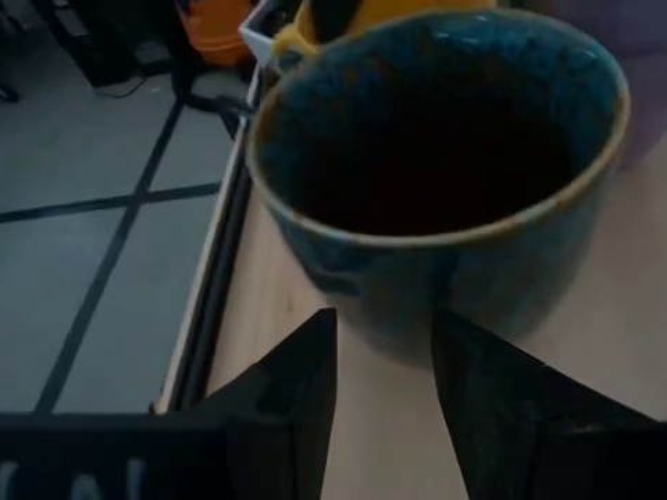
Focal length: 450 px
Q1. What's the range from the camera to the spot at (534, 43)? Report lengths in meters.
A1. 0.130 m

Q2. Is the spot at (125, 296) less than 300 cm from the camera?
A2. yep

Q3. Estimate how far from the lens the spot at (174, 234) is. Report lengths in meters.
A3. 1.766 m

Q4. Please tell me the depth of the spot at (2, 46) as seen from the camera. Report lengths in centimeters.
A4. 349.2 cm

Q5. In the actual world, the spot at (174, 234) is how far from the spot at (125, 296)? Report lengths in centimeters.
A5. 29.6 cm

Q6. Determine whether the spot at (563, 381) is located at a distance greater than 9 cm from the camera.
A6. nope

